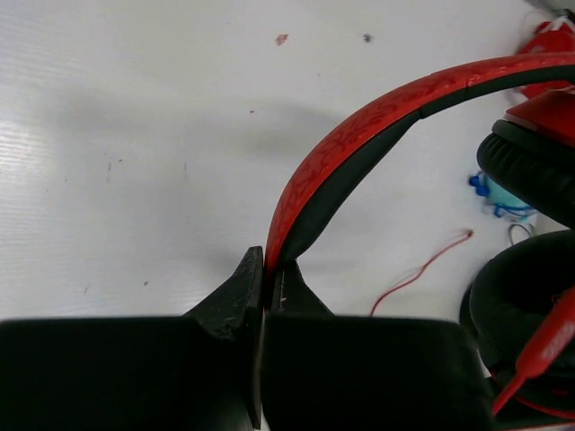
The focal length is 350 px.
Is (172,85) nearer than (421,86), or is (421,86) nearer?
(421,86)

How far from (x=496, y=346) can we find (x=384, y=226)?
1.066 ft

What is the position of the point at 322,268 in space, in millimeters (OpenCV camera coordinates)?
(44, 62, 439)

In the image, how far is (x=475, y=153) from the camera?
0.565 meters

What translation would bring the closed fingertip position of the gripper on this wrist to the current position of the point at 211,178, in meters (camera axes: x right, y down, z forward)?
(-0.067, -0.056, 0.191)

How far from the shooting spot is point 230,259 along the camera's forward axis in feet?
1.206

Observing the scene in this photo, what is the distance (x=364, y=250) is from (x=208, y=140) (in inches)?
9.94

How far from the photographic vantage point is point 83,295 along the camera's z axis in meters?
0.300

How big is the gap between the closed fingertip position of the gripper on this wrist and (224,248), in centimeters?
22.1

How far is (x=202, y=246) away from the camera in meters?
0.349

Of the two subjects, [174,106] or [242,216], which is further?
[242,216]

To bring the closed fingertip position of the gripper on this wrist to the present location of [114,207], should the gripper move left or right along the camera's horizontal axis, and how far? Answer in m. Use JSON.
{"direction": "left", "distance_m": 0.142}

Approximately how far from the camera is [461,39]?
497mm

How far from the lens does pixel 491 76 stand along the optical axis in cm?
10.5

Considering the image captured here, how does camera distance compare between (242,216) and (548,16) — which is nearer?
(242,216)

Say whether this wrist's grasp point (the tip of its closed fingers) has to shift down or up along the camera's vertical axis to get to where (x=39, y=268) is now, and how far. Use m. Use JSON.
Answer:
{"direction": "down", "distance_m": 0.023}

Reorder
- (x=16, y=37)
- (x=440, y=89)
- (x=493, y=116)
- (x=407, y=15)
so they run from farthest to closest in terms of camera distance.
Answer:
(x=493, y=116)
(x=407, y=15)
(x=16, y=37)
(x=440, y=89)

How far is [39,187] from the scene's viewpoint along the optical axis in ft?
0.884

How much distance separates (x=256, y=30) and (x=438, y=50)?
0.915ft

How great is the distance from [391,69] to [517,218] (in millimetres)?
438

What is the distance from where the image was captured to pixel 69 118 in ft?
0.891

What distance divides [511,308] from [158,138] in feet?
0.936

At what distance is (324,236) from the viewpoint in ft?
1.411

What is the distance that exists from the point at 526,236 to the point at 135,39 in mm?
769

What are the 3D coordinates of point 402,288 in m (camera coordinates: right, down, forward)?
(0.172, 0.105, 0.528)

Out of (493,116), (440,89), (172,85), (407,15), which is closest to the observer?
(440,89)

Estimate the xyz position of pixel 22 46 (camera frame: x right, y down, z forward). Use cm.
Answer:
(-18.9, -12.3, 24.9)
